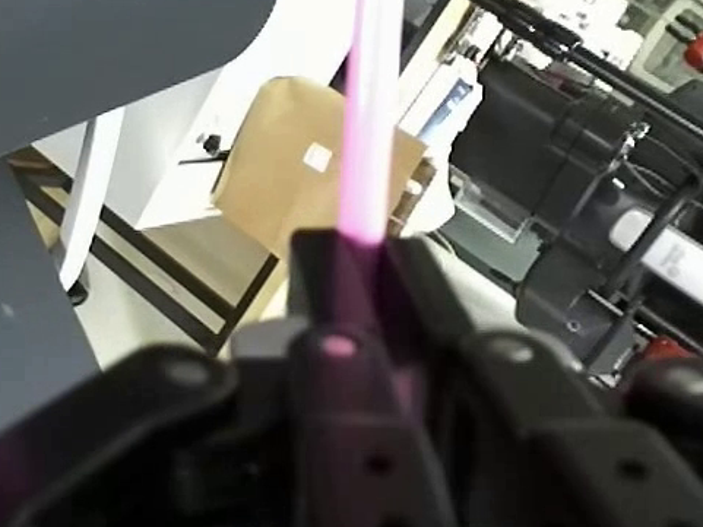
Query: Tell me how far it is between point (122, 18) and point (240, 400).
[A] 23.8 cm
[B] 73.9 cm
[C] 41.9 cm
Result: [B]
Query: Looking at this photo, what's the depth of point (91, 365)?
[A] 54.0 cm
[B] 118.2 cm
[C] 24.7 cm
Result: [B]
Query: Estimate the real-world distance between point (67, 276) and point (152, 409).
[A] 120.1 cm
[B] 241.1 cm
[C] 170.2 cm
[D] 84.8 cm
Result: [A]
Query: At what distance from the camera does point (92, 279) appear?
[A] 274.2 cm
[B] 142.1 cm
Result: [A]
